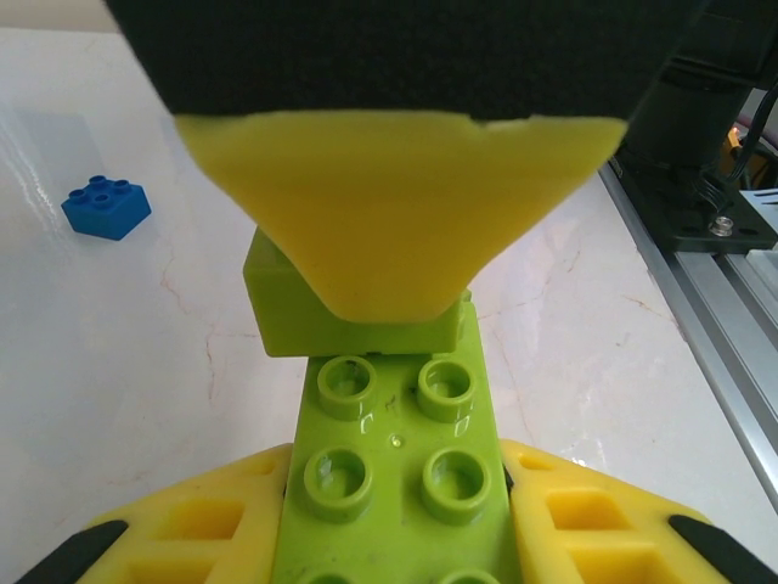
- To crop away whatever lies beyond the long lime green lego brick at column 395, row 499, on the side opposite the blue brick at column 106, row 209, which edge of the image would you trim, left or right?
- right
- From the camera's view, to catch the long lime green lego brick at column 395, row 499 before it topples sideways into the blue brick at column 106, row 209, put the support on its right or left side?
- left
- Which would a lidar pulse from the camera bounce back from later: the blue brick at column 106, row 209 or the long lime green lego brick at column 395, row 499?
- the blue brick
